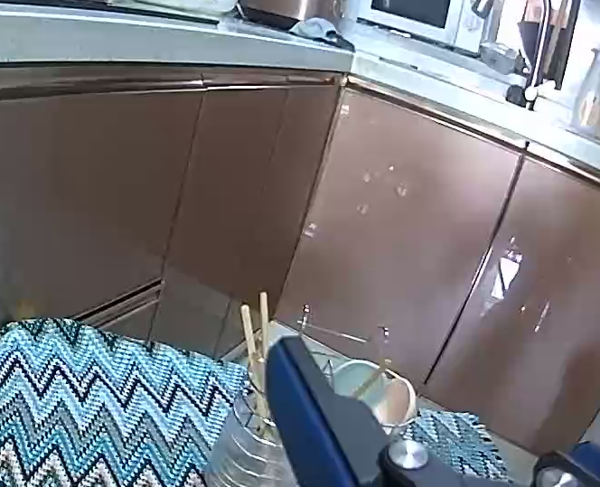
whether the spot at (x=421, y=324) is farther from the viewer than the spot at (x=227, y=180)
(A) Yes
(B) No
Answer: A
Along the optical axis, what's the offset from the spot at (x=226, y=241) to the spot at (x=582, y=112)?
(A) 4.44m
(B) 0.50m
(C) 2.15m
(D) 1.04m
Answer: B
How far is the spot at (x=274, y=280) from where the picture was taken?
(A) 6.41m
(B) 2.96m
(C) 13.88m
(D) 1.37m
Answer: D
How far is the spot at (x=226, y=241) from the spot at (x=463, y=26)?
(A) 2.91m
(B) 0.66m
(C) 1.08m
(D) 1.77m
Answer: C
Range to the spot at (x=307, y=1)?
(A) 0.51m
(B) 2.60m
(C) 0.87m
(D) 1.51m
Answer: D
Estimate how far from the lens the spot at (x=463, y=26) is.
(A) 1.57m
(B) 0.88m
Answer: A
